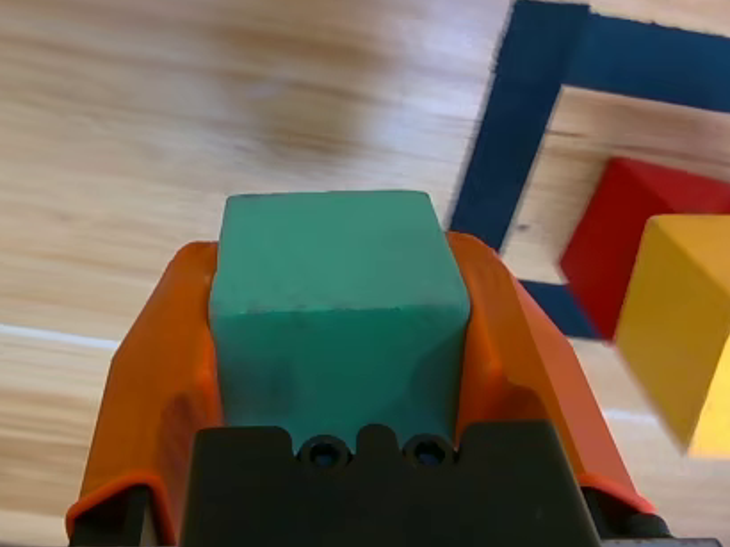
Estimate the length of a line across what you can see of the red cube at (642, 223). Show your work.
Physical size ≈ 4.9 cm
Opposite edges: (566, 285), (702, 176)
Size in the image = √((702 - 566)² + (285 - 176)²) = 174 px
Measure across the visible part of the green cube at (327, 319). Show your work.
Physical size ≈ 4.2 cm
Opposite edges: (210, 322), (467, 317)
Size in the image = √((467 - 210)² + (322 - 317)²) = 257 px
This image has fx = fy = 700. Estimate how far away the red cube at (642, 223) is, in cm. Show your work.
Depth = focal length × physical size / size in the image = 700 × 4.9 / 174 = 19.7 cm
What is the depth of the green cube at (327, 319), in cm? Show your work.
Depth = focal length × physical size / size in the image = 700 × 4.2 / 257 = 11.4 cm
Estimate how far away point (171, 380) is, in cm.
10.2
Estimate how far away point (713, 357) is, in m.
0.139
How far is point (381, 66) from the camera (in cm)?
18.9
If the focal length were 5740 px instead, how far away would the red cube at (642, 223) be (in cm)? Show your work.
Depth = focal length × physical size / size in the image = 5740 × 4.9 / 174 = 161.6 cm
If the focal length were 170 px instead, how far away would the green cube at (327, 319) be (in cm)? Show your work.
Depth = focal length × physical size / size in the image = 170 × 4.2 / 257 = 2.8 cm
